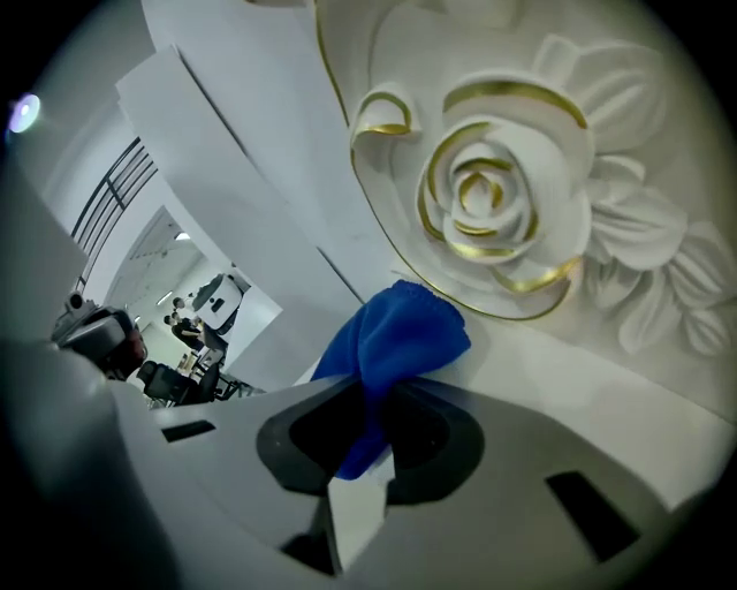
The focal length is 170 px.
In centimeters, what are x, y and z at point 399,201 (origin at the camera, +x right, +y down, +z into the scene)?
(1.6, -5.4, 9.4)

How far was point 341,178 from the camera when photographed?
0.190 meters

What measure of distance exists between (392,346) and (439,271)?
0.191 feet

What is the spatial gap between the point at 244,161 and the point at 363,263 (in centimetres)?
50.4

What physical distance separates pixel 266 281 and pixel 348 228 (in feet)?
1.343

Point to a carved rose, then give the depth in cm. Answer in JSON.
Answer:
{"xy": [491, 190], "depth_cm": 4.0}

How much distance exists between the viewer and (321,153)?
6.93 inches

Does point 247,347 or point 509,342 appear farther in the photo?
point 247,347

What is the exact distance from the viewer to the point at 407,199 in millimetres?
90

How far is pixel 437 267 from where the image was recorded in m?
0.111

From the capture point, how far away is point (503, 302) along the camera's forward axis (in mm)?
85

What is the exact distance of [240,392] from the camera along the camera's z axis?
1.694 m

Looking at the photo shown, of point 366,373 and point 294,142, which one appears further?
point 294,142

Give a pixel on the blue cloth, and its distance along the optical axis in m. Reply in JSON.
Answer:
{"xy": [396, 339], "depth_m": 0.100}

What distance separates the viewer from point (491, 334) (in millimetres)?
107

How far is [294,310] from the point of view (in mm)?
619

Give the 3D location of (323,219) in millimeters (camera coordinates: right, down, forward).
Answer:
(-106, -159, 355)

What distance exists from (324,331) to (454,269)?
0.687 meters

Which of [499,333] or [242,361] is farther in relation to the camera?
[242,361]
